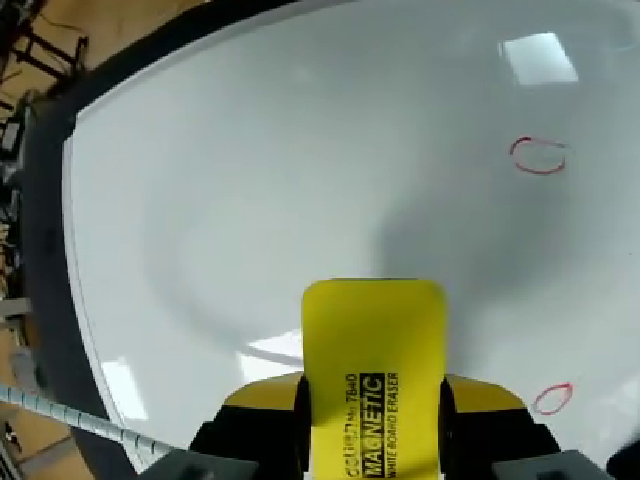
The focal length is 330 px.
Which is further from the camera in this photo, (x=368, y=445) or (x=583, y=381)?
(x=583, y=381)

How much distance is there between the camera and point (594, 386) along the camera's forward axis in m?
0.15

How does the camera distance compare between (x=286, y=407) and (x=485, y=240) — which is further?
(x=485, y=240)

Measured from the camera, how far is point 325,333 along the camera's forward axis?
0.10 meters

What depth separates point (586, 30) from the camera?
0.15 meters

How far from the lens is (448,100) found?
0.576ft

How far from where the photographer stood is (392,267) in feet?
0.59

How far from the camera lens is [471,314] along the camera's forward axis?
0.17 metres

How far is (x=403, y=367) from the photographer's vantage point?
0.09m

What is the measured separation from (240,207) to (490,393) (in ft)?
0.56

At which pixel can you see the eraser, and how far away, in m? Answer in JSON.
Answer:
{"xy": [370, 392], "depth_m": 0.091}

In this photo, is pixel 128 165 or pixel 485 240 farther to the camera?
pixel 128 165

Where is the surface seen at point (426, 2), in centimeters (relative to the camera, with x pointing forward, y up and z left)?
(18.0, 17.1, -6.8)

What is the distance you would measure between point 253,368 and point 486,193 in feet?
0.58

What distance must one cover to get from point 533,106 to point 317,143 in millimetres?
141

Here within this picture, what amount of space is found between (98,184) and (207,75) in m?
0.13

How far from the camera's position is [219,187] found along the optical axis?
20.4 centimetres

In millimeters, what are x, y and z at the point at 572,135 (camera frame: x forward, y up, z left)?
(157, 69, -159)
